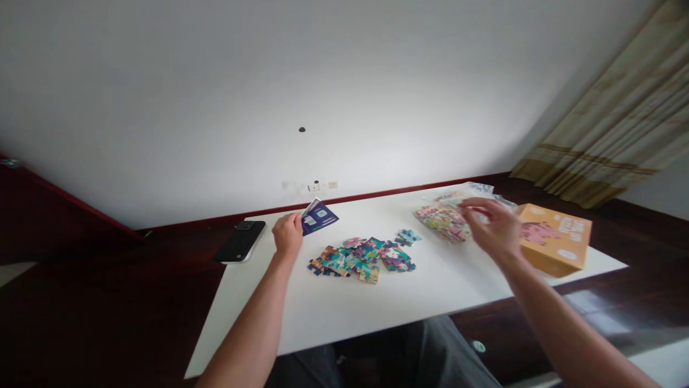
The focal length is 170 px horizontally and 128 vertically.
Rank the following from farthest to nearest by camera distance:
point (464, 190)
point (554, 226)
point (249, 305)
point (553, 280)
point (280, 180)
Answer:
point (280, 180) → point (464, 190) → point (554, 226) → point (553, 280) → point (249, 305)

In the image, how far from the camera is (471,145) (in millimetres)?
1683

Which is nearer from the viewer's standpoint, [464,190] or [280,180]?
[464,190]

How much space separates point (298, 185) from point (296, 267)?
113.2 centimetres

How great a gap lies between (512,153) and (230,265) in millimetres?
2478

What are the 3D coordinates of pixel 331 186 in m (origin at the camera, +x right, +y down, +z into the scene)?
(-0.120, -0.082, 1.528)

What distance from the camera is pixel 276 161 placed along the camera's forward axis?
1391mm

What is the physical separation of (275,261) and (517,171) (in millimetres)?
2534

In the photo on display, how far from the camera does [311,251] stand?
46.1 centimetres

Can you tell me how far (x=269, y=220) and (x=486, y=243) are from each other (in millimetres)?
580

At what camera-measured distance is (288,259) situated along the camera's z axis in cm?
39.7

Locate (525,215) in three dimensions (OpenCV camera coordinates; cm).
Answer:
(48.1, 7.8, 47.2)

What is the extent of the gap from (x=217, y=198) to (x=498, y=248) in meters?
2.146

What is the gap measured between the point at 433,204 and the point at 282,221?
473 millimetres

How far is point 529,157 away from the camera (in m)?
1.771

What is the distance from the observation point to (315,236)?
1.703 feet

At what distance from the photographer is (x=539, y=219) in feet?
1.514

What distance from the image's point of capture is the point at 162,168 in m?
1.927

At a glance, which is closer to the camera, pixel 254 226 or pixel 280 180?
pixel 254 226

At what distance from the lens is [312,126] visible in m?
1.278

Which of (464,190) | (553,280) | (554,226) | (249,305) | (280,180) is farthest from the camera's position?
(280,180)

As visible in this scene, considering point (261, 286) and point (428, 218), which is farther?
point (428, 218)

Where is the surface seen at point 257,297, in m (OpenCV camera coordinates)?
(-0.170, 0.264, 0.319)
